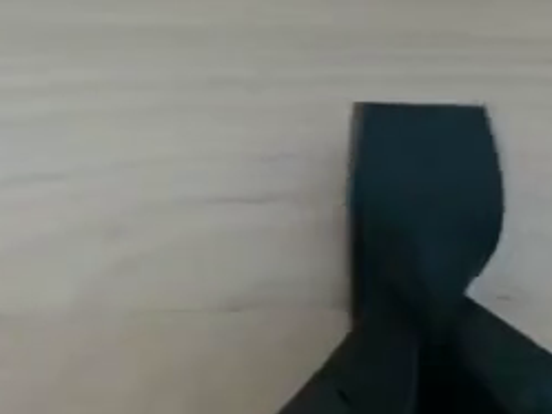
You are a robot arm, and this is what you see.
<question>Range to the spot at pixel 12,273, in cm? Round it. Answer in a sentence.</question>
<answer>The spot at pixel 12,273 lies at roughly 11 centimetres from the camera.</answer>
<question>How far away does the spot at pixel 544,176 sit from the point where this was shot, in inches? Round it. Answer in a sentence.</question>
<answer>In this image, the depth of the spot at pixel 544,176 is roughly 5 inches.</answer>
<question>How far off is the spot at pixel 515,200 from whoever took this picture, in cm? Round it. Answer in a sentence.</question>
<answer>The z-distance from the camera to the spot at pixel 515,200 is 11 centimetres.</answer>
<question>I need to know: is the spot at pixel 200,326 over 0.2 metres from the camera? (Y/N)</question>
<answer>N</answer>
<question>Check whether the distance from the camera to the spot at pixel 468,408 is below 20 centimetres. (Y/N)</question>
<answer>Y</answer>
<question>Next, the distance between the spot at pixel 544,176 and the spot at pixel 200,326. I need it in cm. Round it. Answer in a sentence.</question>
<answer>A string stretched from the spot at pixel 544,176 to the spot at pixel 200,326 would measure 6 centimetres.</answer>
